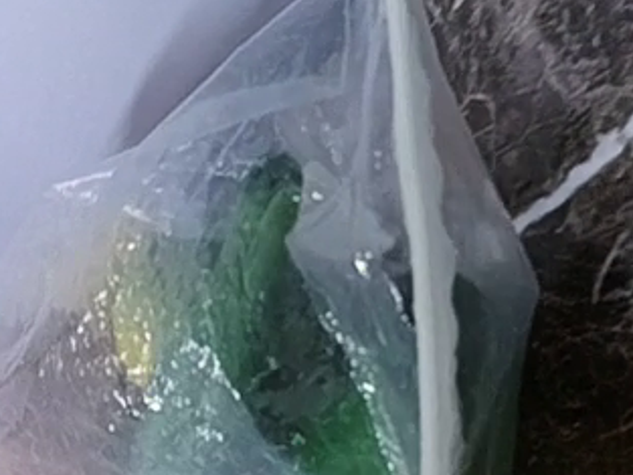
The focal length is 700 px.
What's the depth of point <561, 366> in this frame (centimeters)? approximately 15.5 cm
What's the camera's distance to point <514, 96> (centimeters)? approximately 16.5 cm
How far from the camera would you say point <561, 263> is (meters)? approximately 0.155 m
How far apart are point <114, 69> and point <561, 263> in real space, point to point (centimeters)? approximately 17.5 cm
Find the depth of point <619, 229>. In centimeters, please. approximately 14.2 cm
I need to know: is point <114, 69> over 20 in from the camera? nope
